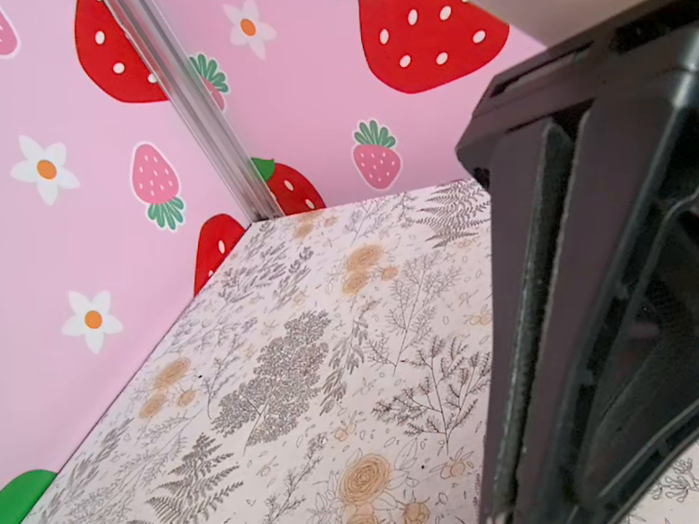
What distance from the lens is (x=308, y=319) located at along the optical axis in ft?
2.045

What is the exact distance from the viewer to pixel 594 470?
0.336 ft

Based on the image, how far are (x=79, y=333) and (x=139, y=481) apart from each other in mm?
206

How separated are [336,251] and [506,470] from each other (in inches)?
23.76

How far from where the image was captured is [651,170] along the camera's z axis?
0.298 feet

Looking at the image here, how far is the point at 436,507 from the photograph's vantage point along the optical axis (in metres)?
0.375

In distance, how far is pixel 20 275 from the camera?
2.203 ft

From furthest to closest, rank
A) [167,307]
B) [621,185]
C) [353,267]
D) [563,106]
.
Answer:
[167,307], [353,267], [563,106], [621,185]

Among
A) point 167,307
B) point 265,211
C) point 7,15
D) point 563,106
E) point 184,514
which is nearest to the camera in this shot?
point 563,106

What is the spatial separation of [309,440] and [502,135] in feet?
1.280

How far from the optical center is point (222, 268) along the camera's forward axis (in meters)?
0.807

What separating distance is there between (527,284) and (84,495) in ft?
1.847

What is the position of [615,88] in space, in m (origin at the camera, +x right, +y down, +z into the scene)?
(0.049, -0.030, 0.105)

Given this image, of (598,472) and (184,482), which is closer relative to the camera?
(598,472)

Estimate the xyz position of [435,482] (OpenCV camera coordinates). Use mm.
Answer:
(59, 139, 391)

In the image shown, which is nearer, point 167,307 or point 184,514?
point 184,514

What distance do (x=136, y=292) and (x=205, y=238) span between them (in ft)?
0.401

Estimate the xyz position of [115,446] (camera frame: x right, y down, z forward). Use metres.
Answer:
(-0.205, 0.162, 0.611)

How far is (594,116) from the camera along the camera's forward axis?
0.106 meters

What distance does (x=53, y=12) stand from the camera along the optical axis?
0.749 meters

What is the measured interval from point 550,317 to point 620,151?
0.030m

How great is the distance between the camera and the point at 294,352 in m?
0.591

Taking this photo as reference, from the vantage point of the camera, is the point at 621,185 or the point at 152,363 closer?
the point at 621,185
